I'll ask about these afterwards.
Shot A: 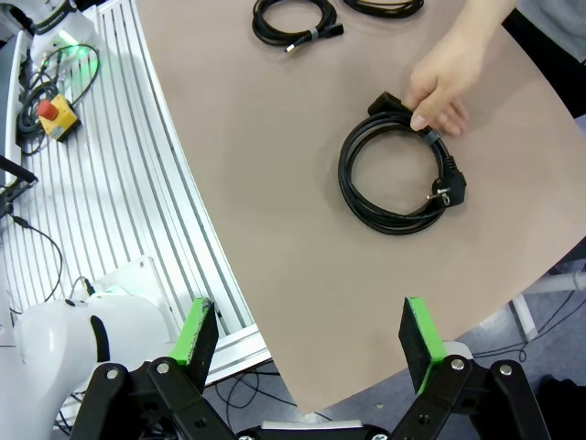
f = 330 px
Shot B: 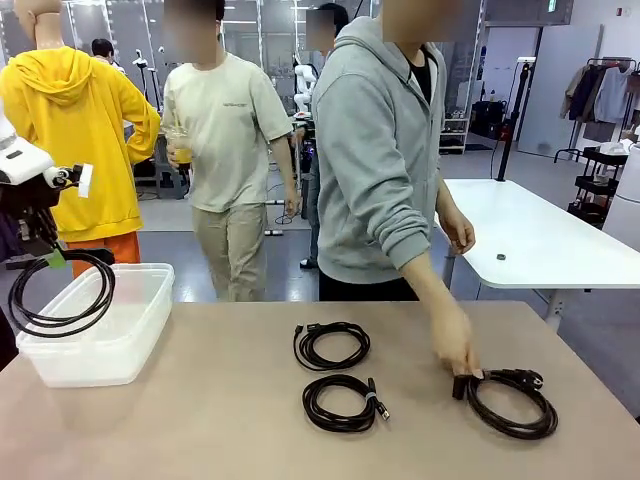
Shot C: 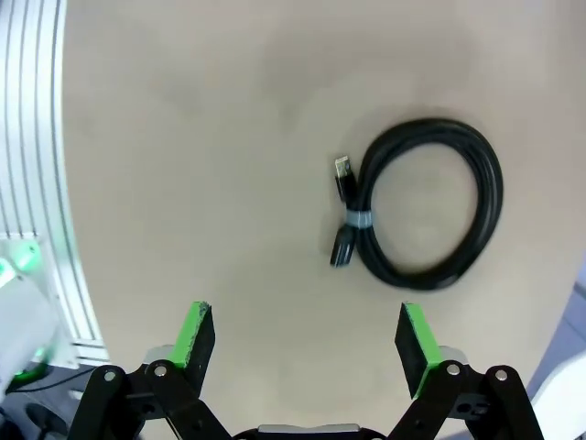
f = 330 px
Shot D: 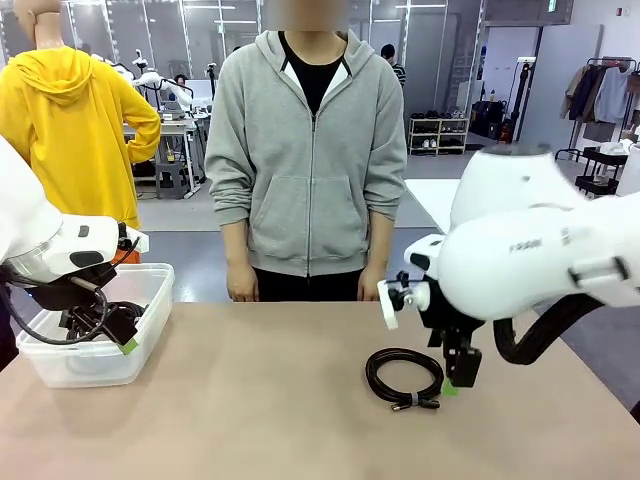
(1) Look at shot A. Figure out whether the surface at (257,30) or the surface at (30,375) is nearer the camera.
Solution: That's the surface at (30,375).
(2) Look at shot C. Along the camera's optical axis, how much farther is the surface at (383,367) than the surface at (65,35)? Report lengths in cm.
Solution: 14.6 centimetres.
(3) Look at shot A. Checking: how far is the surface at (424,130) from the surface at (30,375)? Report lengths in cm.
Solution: 53.8 centimetres or so.
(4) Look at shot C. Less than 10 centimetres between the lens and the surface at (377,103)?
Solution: no
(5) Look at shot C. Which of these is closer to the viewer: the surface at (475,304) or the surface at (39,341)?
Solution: The surface at (475,304), it seems.
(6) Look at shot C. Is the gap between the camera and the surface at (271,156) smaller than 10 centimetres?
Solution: no
